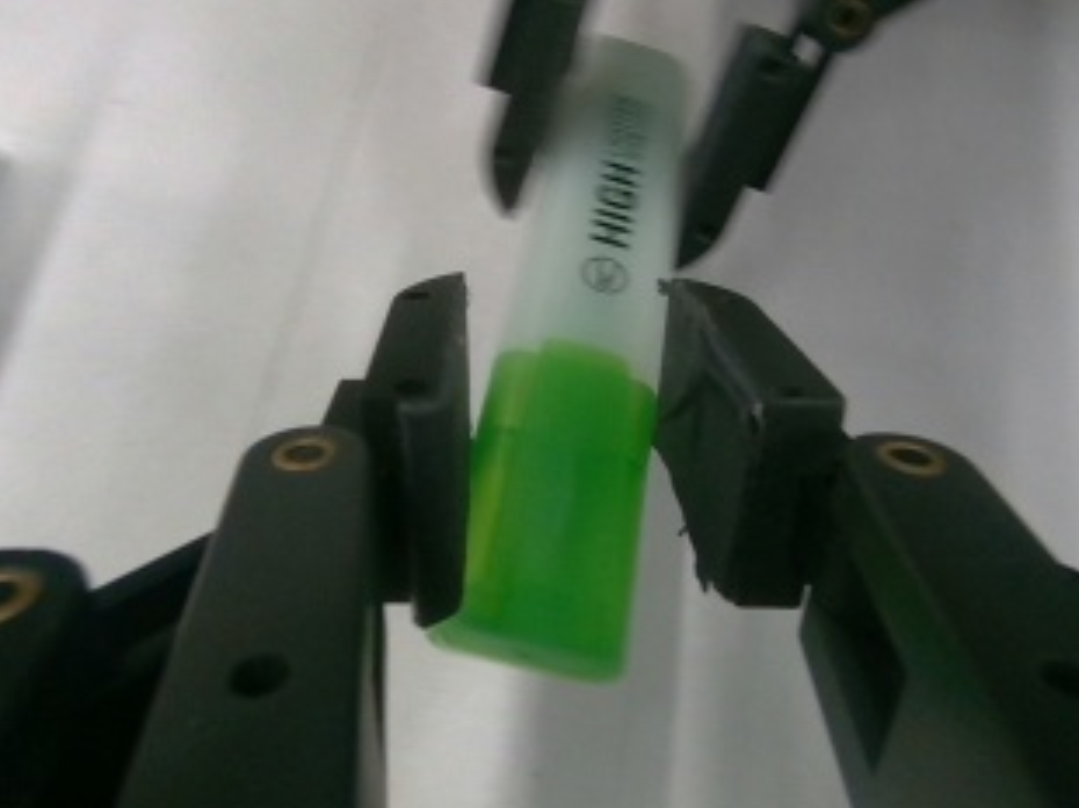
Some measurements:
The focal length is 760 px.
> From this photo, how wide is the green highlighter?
1.9 cm.
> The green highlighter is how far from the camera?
8.8 cm.
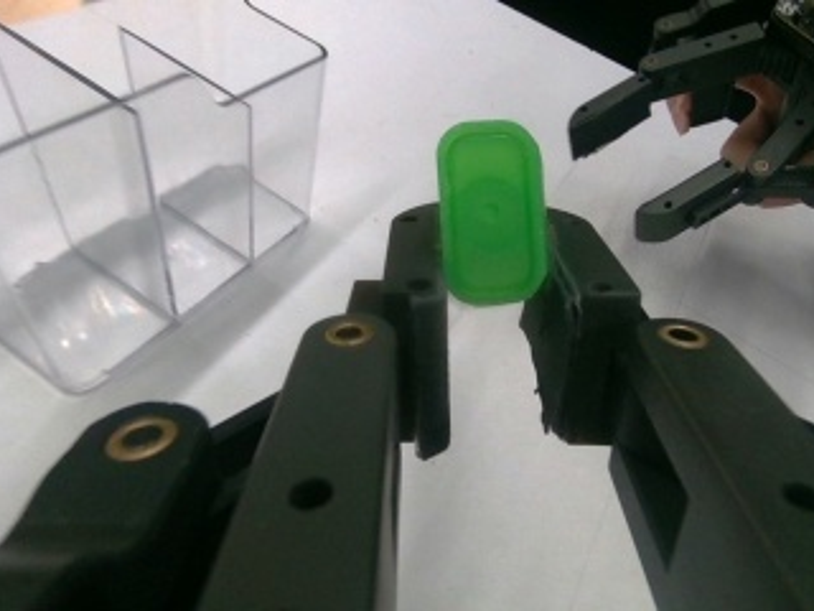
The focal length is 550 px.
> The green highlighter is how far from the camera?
9.3 cm.
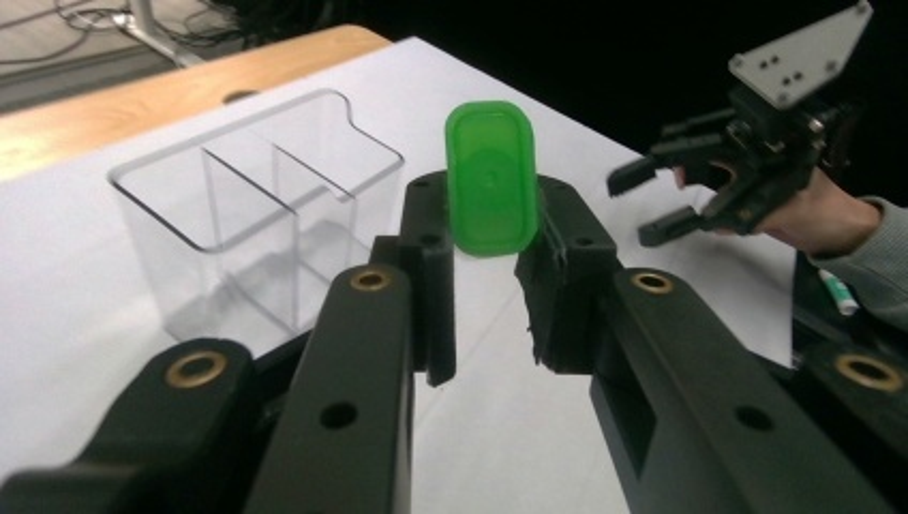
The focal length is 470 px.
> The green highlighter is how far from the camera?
9.2 cm.
